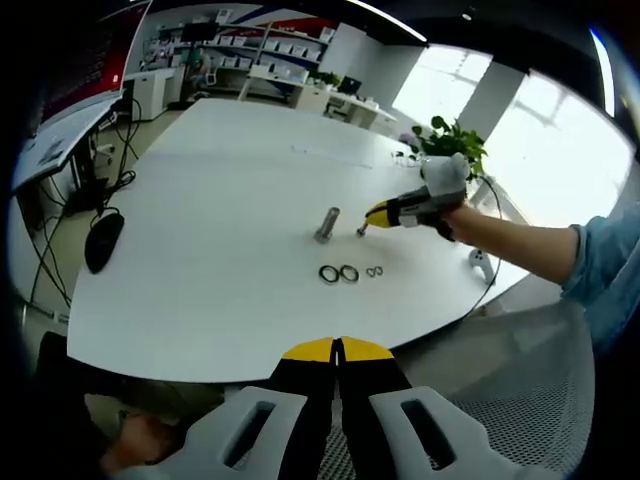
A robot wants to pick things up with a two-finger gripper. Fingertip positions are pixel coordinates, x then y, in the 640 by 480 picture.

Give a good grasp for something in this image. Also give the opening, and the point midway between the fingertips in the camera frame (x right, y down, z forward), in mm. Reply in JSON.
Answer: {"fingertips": [[313, 221], [343, 225]], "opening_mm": 55, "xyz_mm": [-7, -35, 363]}

